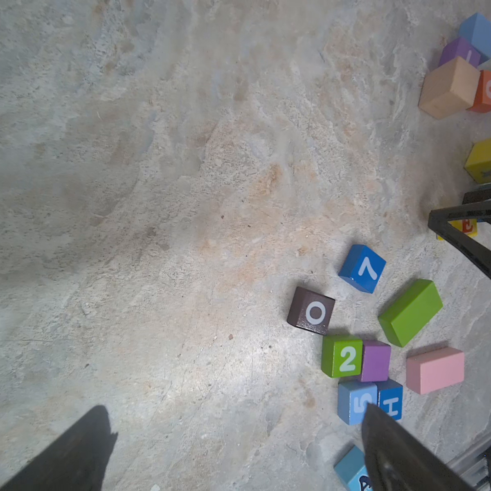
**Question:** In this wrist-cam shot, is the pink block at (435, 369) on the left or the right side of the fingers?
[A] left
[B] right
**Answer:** B

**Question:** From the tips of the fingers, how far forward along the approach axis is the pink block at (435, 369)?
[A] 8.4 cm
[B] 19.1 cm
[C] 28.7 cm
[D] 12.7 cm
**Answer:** D

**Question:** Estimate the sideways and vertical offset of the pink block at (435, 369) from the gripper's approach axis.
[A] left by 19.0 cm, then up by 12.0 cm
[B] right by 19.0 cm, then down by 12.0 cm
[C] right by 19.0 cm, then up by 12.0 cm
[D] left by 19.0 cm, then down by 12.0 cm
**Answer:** B

